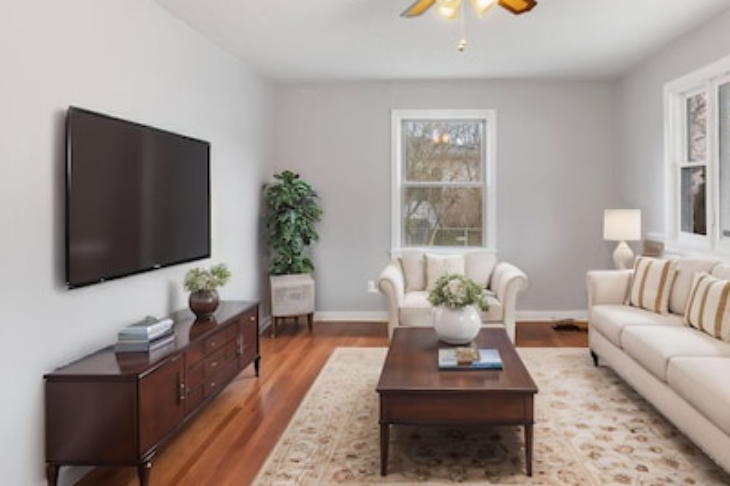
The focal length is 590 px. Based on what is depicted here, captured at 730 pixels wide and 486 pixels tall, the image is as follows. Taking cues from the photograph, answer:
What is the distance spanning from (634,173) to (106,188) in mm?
4809

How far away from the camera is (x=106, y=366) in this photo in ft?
9.58

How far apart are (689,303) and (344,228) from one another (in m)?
3.63

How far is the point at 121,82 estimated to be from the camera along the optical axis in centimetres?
343

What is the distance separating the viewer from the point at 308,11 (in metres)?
3.90

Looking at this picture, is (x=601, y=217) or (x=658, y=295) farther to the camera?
(x=601, y=217)

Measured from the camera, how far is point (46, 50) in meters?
2.79

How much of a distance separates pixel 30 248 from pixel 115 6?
4.83 ft

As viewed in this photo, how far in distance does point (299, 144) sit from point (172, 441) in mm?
3741

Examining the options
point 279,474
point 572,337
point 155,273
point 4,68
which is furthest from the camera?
point 572,337

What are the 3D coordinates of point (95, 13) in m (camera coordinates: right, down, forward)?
(-1.41, -1.22, 3.18)

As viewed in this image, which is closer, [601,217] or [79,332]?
[79,332]

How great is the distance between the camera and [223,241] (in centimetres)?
508

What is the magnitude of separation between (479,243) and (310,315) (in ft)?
6.45

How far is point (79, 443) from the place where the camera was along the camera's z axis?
285 cm

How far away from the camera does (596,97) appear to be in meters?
6.12

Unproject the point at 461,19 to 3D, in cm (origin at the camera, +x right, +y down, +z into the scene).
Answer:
(69, -159, 403)

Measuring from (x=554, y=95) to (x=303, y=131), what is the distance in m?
2.76

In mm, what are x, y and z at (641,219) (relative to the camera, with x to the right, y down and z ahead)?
(2691, -231, 5534)

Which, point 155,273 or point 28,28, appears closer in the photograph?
point 28,28

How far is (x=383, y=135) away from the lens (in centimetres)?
638

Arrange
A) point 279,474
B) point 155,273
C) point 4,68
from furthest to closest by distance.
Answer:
point 155,273
point 279,474
point 4,68

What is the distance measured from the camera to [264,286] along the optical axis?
20.8ft
